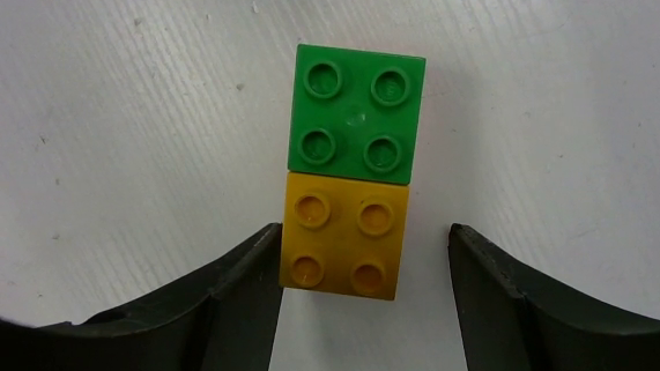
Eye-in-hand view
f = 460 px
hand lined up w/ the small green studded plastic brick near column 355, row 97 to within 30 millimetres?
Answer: No.
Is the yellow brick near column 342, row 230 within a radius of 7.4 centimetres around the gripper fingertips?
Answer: Yes.
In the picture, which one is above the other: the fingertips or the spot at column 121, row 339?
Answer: The fingertips.
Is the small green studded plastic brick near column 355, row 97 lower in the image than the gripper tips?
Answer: No.
